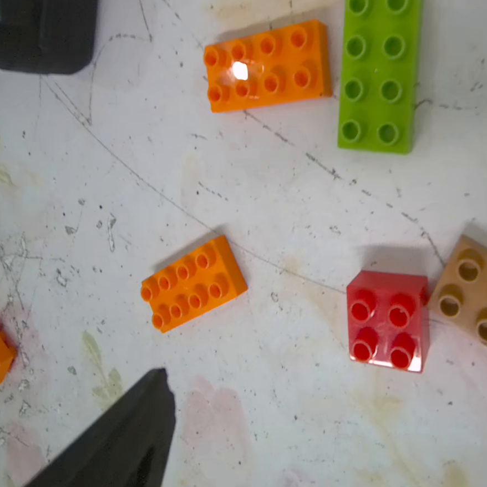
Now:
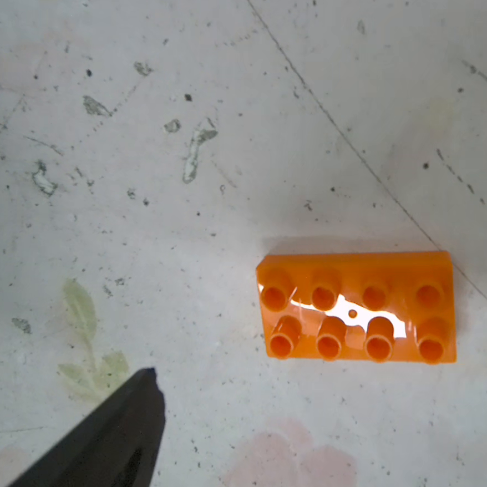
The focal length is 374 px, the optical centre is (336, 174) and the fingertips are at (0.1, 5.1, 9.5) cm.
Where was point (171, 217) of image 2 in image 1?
[112, 274]
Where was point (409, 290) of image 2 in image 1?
[209, 261]
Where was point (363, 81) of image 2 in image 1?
[159, 163]
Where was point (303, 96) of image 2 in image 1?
[140, 183]
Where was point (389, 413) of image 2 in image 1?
[239, 350]
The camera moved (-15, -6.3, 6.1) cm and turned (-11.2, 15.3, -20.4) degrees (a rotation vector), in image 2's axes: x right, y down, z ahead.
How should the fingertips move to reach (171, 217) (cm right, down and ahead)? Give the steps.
Same point in image 1: (112, 274)
Lens distortion: small
Corrected for the turn = (112, 274) rotated by (11.2, -15.3, 20.4) degrees = (-62, 92)
Shift in x = -62 - 171 = -233 px
Pixels from centre = -62 - 336 = -398 px
Depth = (focal length * move right - pixels from centre * move ahead) / shift = (374 * (-15) - (-398) * 6.1) / (-233) = (-5610 - (-2427.8)) / (-233) = -3182.2 / (-233) = 13.7 cm
Right of the camera ~ -6.0 cm
Down from the camera ~ 1.4 cm
Offset = (right, down, depth) - fingertips = (-6.0, 1.4, 13.7) - (0.1, 5.1, 9.5) = (-6.1, -3.7, 4.2) cm
Between the fingers? no
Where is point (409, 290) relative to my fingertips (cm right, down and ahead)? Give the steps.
Same point in image 1: (209, 261)
Lens distortion: small
Corrected for the turn = (209, 261) rotated by (11.2, -15.3, 20.4) degrees = (75, 120)
Shift in x = 75 - 409 = -334 px
Pixels from centre = 75 - 336 = -261 px
Depth = (focal length * move right - pixels from centre * move ahead) / shift = (374 * (-15) - (-261) * 6.1) / (-334) = (-5610 - (-1592.1)) / (-334) = -4017.9 / (-334) = 12.0 cm
Right of the camera ~ 2.4 cm
Down from the camera ~ 3.5 cm
Offset = (right, down, depth) - fingertips = (2.4, 3.5, 12.0) - (0.1, 5.1, 9.5) = (2.3, -1.6, 2.5) cm
Between the fingers? no
